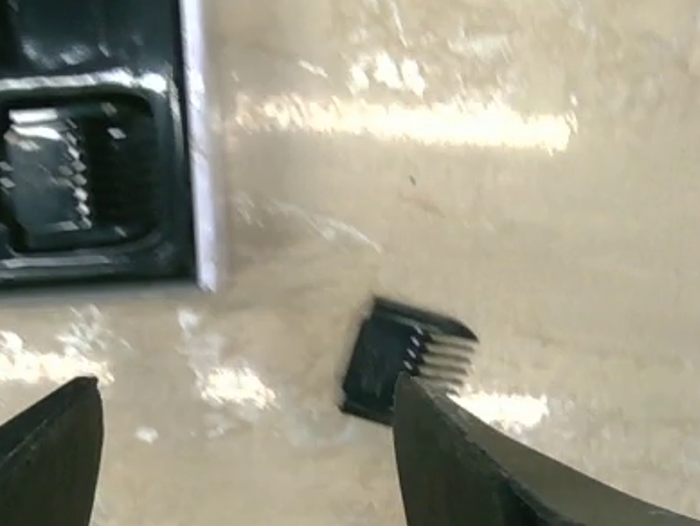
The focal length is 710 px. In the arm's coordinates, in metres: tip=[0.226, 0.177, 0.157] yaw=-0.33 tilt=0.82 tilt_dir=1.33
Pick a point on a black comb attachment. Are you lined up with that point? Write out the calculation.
Black comb attachment: pixel (403, 341)
Going straight down, the gripper lands at: (282, 328)
Gap right in the image: about 0.048 m
Gap up in the image: about -0.004 m
Image right, in the arm's axes = (cos(yaw), sin(yaw)) = (cos(-0.33), sin(-0.33)) = (0.946, -0.324)
Image up, in the arm's axes = (-sin(yaw), cos(yaw)) = (0.324, 0.946)
Move = gap right * image right + gap up * image up = 0.048 * (0.946, -0.324) + (-0.004) * (0.324, 0.946) = (0.044, -0.019) m
New position = tip + move = (0.226, 0.177) + (0.044, -0.019) = (0.270, 0.158) m
Distance to move = sqrt(0.044^2 + (-0.019)^2) = 0.048 m
Lined up (within 0.02 m)? 0.048 >= 0.02, so no
